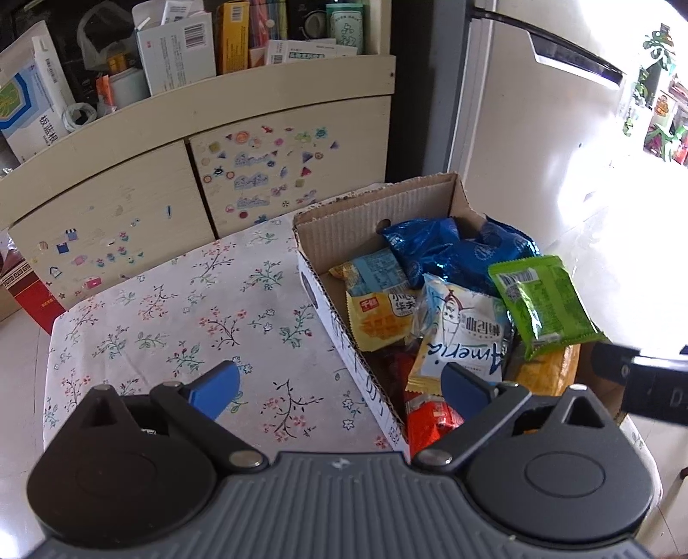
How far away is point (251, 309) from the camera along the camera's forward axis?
0.324 metres

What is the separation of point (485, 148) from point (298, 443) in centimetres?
42.1

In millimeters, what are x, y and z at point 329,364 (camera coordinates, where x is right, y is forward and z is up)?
(-10, 280, -68)

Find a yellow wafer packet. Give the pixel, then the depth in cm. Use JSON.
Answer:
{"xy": [379, 318], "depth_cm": 25.8}

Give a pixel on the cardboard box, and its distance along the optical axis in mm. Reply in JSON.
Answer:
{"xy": [379, 206], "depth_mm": 308}

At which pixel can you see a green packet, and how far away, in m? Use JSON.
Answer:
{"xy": [542, 301], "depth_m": 0.198}

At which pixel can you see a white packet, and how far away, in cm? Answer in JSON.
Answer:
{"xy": [465, 339], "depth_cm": 19.4}

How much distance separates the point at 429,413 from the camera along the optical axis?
0.575ft

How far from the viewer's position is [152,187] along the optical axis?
31.3 centimetres

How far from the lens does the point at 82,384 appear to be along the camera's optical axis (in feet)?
0.844

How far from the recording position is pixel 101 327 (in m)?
0.312

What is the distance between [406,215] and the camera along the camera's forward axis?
0.334 metres

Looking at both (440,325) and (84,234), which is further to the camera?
(84,234)

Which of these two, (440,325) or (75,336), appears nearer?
(440,325)

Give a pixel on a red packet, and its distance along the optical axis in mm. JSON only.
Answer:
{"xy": [430, 422], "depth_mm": 169}

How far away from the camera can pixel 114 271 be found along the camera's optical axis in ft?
1.165

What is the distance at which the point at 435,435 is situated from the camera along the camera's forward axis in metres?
0.162

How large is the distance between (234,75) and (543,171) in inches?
20.85

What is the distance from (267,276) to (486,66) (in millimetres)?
365

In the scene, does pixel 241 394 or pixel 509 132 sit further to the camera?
pixel 509 132

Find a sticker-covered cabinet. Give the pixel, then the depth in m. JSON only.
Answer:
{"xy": [128, 193], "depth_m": 0.301}

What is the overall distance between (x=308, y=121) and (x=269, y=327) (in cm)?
24.9

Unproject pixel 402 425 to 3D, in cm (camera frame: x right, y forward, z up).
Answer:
(3.8, 17.8, -8.3)
